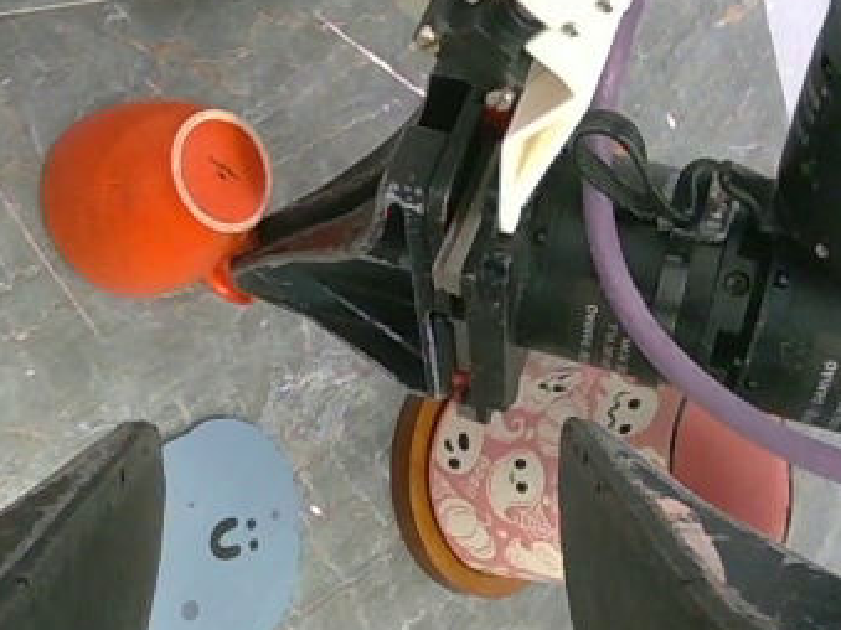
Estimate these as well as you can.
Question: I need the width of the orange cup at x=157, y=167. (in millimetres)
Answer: About 74 millimetres.

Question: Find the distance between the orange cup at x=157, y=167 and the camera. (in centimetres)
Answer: The depth is 32 centimetres.

